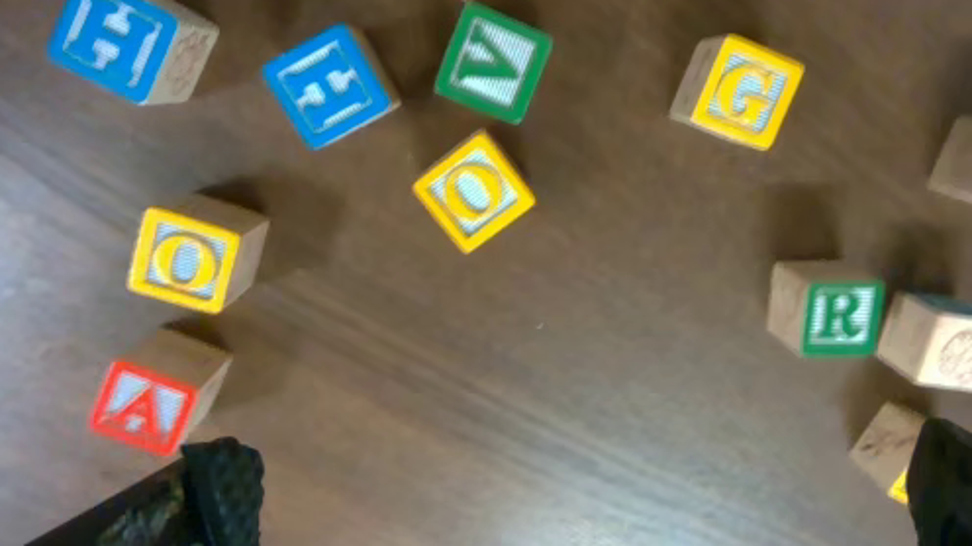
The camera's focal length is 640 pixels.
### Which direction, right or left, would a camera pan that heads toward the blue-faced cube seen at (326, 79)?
Left.

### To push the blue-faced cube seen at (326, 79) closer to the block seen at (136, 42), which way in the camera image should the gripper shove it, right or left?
Left.

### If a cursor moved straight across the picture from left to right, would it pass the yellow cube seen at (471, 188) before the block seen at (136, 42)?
No.

